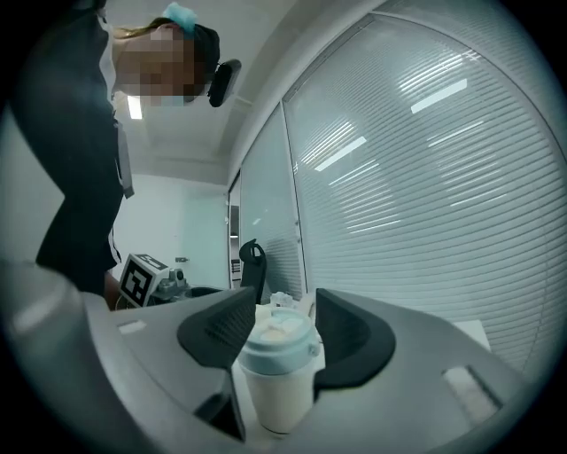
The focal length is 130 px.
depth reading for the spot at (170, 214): 1.83 m
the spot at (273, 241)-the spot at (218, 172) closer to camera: the spot at (273, 241)
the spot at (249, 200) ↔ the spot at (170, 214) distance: 1.61 m
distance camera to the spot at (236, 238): 2.40 m
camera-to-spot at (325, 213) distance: 0.60 m
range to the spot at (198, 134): 2.10 m
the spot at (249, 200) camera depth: 1.39 m
